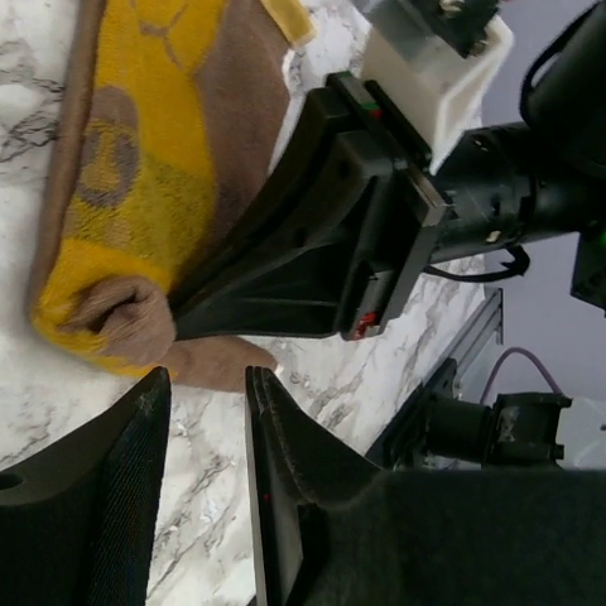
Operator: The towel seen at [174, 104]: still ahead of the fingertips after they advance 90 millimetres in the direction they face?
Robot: Yes.
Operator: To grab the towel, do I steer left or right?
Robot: Left.
